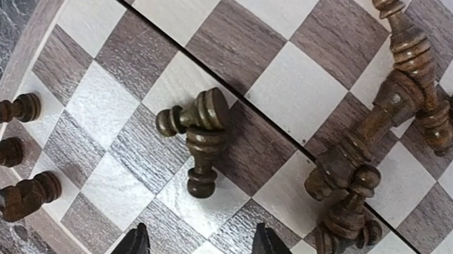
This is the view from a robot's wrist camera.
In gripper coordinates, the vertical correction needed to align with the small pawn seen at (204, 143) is 3 cm up.
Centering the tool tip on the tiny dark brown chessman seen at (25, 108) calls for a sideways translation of 9 cm to the left.
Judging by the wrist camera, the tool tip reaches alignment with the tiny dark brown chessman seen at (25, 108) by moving up.
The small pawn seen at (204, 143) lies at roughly 10 cm from the camera.
